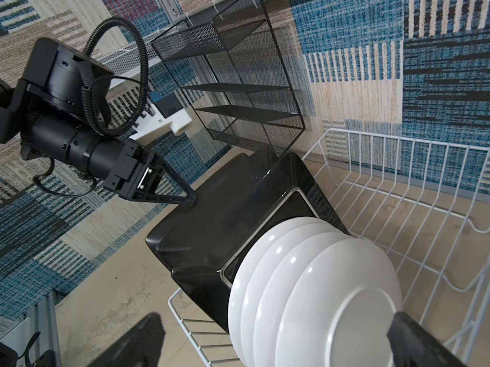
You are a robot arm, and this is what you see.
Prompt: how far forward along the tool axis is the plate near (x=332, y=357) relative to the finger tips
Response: About 6.7 centimeters

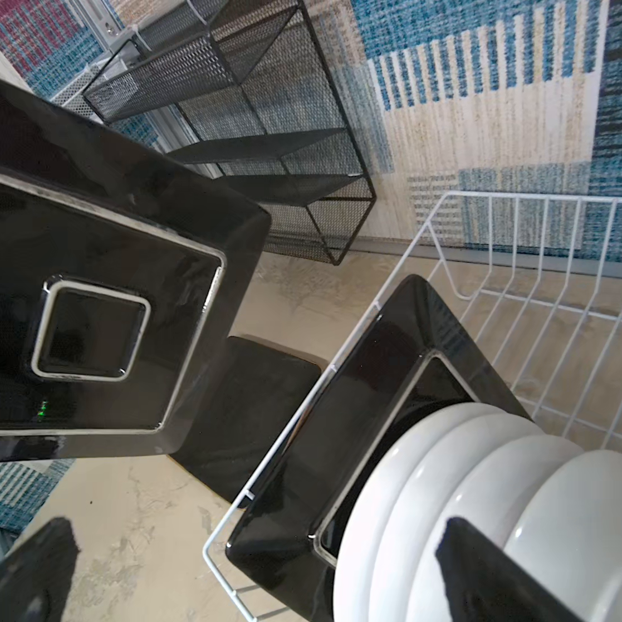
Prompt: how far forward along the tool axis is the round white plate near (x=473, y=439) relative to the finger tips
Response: About 11.0 centimeters

